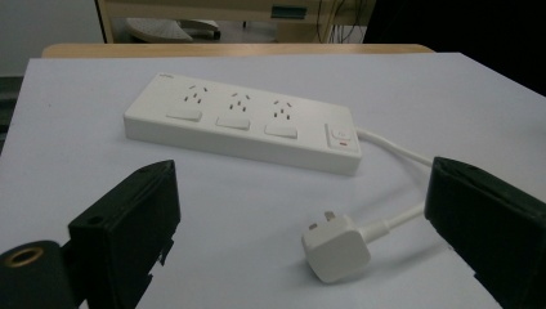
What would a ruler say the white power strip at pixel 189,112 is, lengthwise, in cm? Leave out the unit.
21.1
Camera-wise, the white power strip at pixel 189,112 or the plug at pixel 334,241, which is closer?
plug
